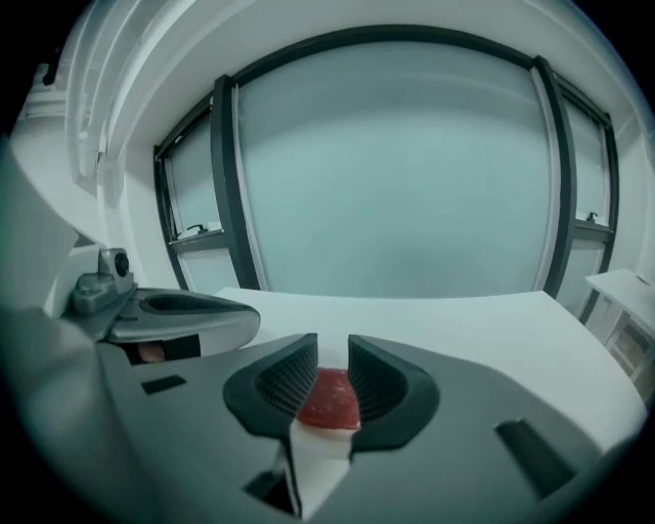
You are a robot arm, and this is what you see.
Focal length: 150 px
Input: Between point (406, 249) and point (253, 268), what's closest to the camera?
1. point (406, 249)
2. point (253, 268)
Output: 1
Input: Could you tell me how far apart point (306, 314) and point (272, 166) really are?
1. 2269 millimeters
2. 1213 millimeters
3. 649 millimeters
4. 347 millimeters
Output: 3
Input: In terms of depth, which comes first from the camera: point (306, 314) or point (304, 144)?
1. point (304, 144)
2. point (306, 314)
Output: 2
